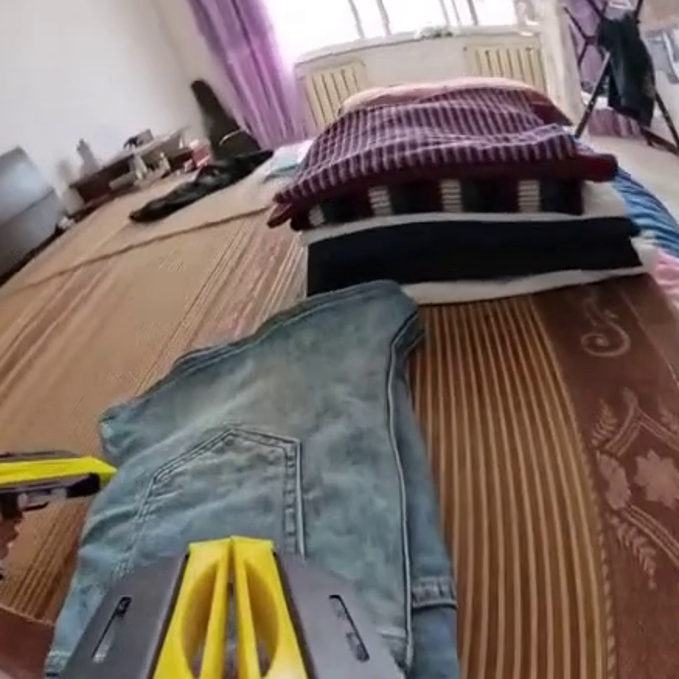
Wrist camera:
closer to camera: pixel 260,497 or pixel 462,598?
a) pixel 260,497
b) pixel 462,598
b

What distance is there between pixel 260,497 and pixel 64,637?
a) 9.5 inches
b) 15.5 inches
a

Give the 3D distance separating pixel 125,543 and pixel 462,598.
a) 14.4 inches
b) 20.4 inches
a

What depth does the camera see pixel 64,637 at?
a) 20.0 inches
b) 10.5 inches
c) 5.6 inches
b

How far into the scene is pixel 216,515, counting from the camera?
a) 5.0 inches
b) 9.0 inches
c) 16.5 inches
c

Please tell me the depth of pixel 125,543 as seen from the camera.
a) 16.1 inches
b) 9.8 inches
a

